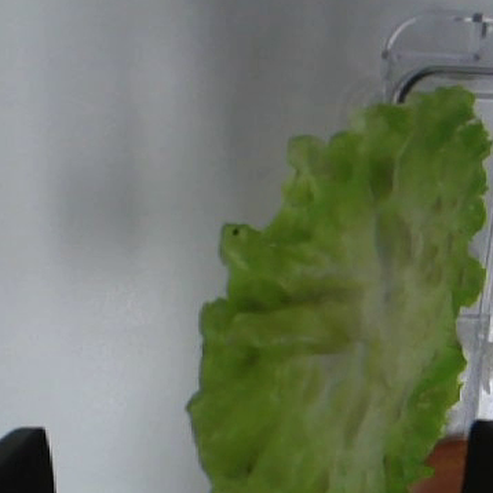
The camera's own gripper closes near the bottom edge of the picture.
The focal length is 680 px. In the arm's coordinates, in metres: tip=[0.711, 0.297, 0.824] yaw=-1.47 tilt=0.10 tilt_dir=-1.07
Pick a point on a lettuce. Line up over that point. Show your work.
Lettuce: at (350, 339)
Going straight down, the gripper lands at: (248, 432)
Gap right in the picture ≈ 0.023 m
Gap up in the picture ≈ 0.013 m
Picture right, in the arm's axes = (cos(yaw), sin(yaw)) = (cos(-1.47), sin(-1.47)) = (0.101, -0.995)
Picture up, in the arm's axes = (-sin(yaw), cos(yaw)) = (0.995, 0.101)
Move = gap right × picture right + gap up × picture up = 0.023 × (0.101, -0.995) + 0.013 × (0.995, 0.101) = (0.015, -0.022) m
New position = tip + move = (0.711, 0.297) + (0.015, -0.022) = (0.726, 0.275) m
Distance to move = √(0.015² + (-0.022)²) = 0.027 m
Lined up to begin with (within 0.02 m)? 0.027 ≥ 0.02, so no
